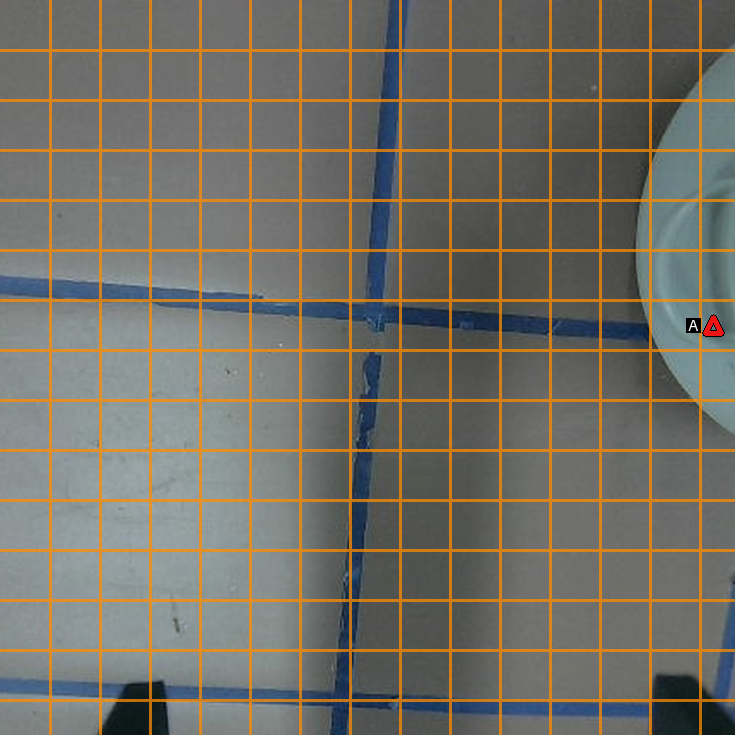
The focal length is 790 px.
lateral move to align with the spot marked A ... right by 14.8 centimetres
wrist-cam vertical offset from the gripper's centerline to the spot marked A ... up by 7.4 centimetres
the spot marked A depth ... 34.5 centimetres
